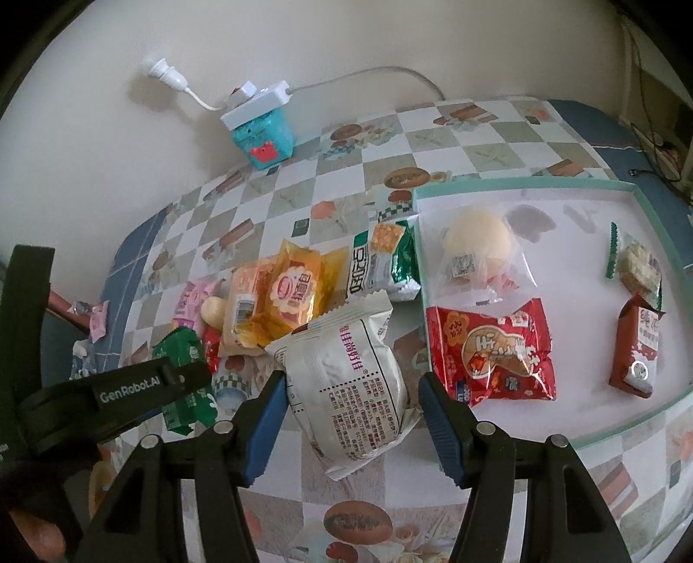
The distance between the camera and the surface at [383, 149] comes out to 32 cm.
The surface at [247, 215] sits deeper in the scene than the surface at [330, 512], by 18 cm.
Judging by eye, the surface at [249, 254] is 30 cm from the camera.
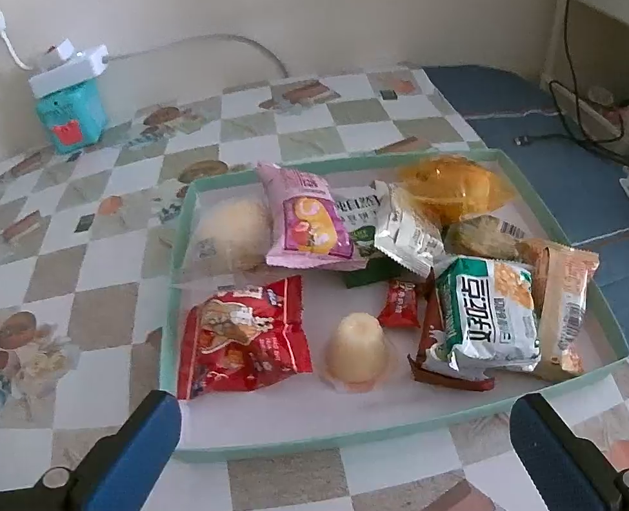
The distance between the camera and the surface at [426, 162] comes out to 30 cm.
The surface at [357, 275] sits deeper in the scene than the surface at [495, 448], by 8 cm.
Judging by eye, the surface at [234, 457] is 20 cm from the camera.
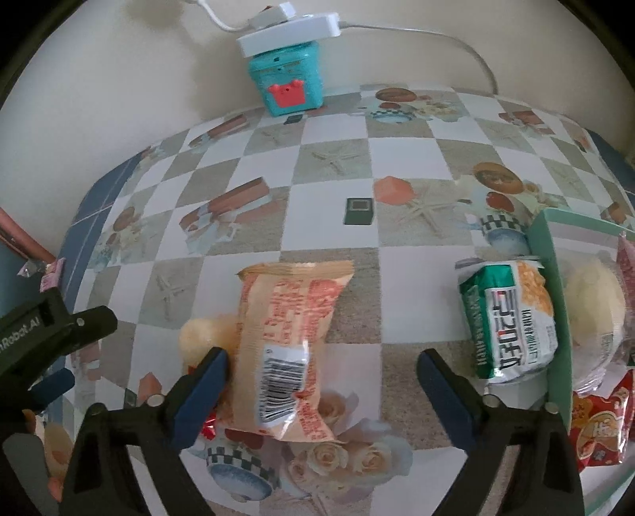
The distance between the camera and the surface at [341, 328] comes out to 14 cm.
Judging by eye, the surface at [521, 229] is 14 cm from the camera.
